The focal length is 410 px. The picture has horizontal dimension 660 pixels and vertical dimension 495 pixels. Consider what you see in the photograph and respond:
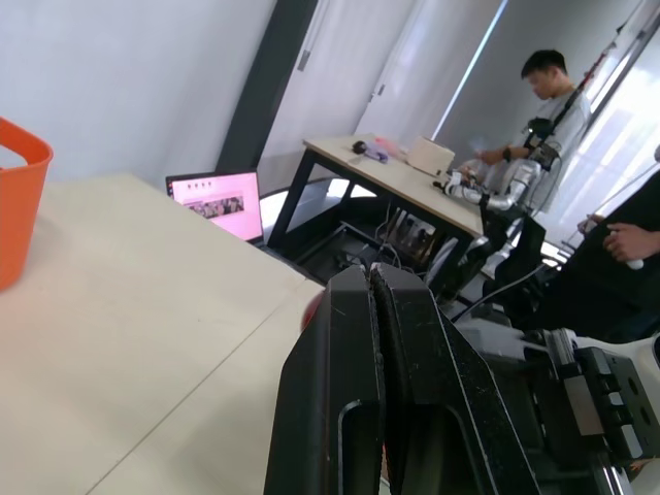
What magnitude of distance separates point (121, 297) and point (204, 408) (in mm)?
173

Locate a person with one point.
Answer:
[547,114]

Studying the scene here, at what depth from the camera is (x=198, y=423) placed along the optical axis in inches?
14.55

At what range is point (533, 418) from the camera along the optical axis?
150mm

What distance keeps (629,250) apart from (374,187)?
2.628 feet

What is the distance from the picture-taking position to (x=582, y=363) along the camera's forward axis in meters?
0.151

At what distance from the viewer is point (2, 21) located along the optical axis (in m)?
0.590

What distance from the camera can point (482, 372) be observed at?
0.214ft

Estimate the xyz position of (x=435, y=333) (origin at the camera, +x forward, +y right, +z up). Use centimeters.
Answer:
(6.8, 1.7, -1.5)

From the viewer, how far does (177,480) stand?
1.048ft

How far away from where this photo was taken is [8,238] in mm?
375

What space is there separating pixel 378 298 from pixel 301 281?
59.3 centimetres

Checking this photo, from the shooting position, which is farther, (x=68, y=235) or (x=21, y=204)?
(x=68, y=235)

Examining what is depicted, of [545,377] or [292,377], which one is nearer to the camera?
[292,377]

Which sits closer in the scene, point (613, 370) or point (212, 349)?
point (613, 370)

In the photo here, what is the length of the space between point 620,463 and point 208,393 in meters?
0.355

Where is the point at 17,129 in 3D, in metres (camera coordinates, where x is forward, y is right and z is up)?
(0.401, -0.317, 0.117)

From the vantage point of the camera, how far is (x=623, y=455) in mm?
132
